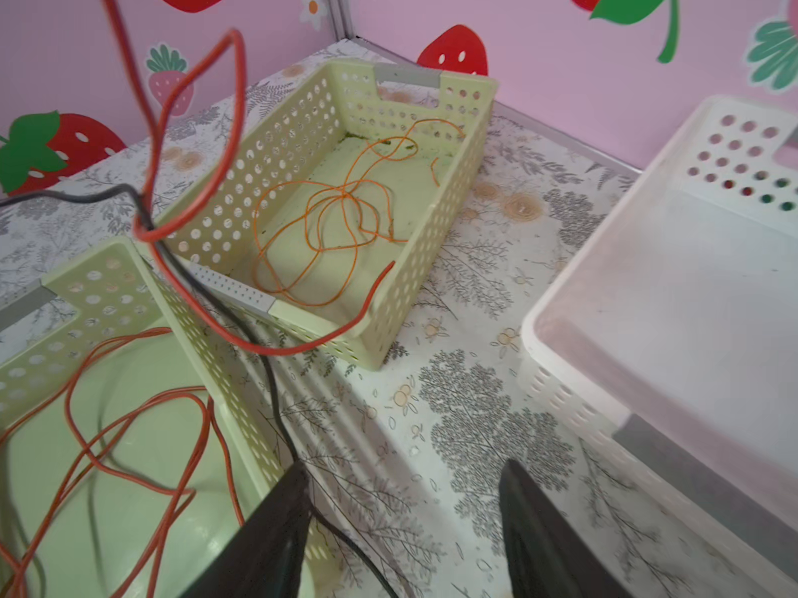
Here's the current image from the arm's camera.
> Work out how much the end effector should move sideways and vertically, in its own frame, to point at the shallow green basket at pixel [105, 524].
Go 20.6 cm left and 15.4 cm down.
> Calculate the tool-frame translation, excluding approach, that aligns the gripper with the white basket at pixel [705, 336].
Move the gripper 23.3 cm right and 5.8 cm down.
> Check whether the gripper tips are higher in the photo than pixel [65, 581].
Yes.
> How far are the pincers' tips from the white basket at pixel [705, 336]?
28.4 cm away.
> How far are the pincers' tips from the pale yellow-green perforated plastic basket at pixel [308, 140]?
38.6 cm away.
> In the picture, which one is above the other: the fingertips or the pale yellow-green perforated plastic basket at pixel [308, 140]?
The pale yellow-green perforated plastic basket at pixel [308, 140] appears above the fingertips in the picture.
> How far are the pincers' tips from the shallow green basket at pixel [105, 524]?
26.9 cm away.
